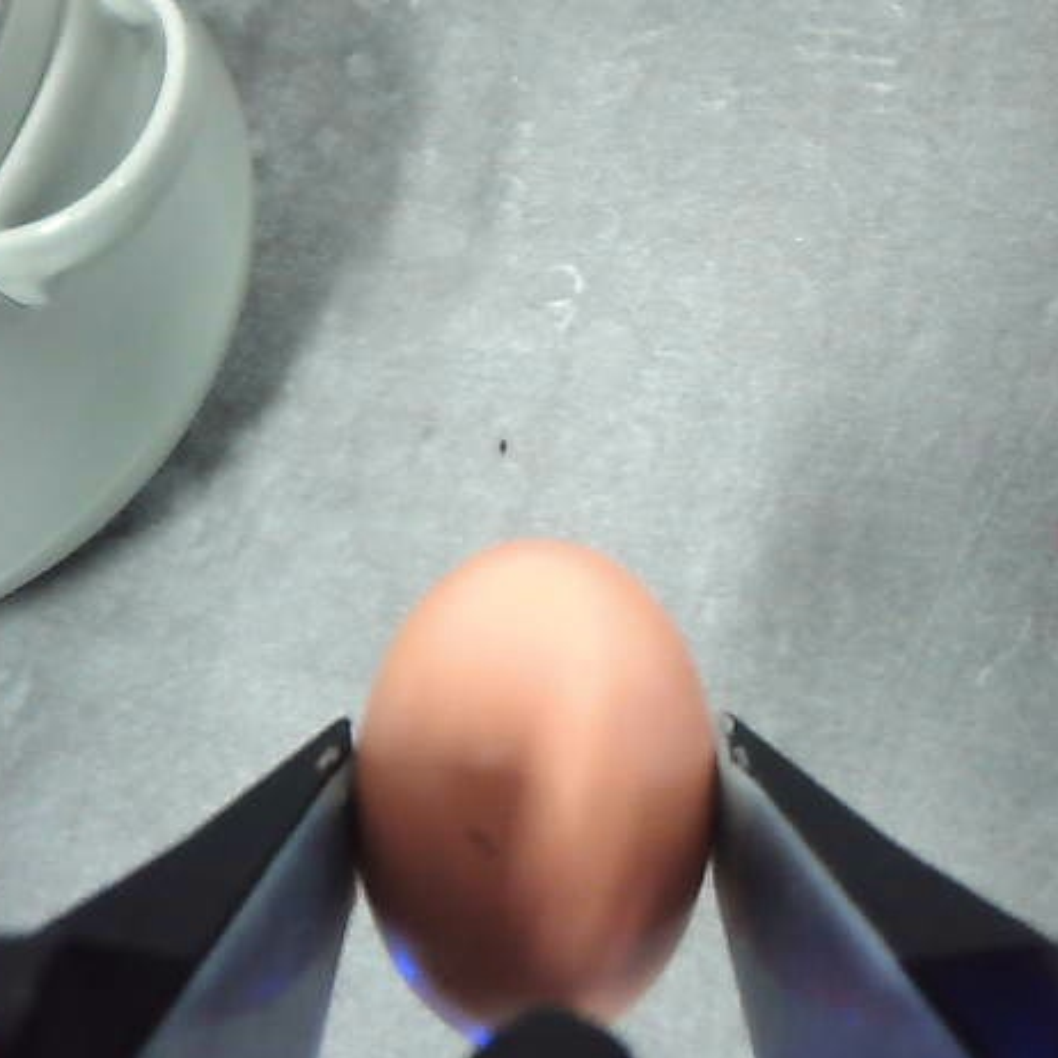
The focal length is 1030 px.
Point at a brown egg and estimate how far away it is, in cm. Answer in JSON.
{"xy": [534, 749], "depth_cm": 10.3}
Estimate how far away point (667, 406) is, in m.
0.303
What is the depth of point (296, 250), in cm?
33.7
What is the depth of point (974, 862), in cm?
25.9
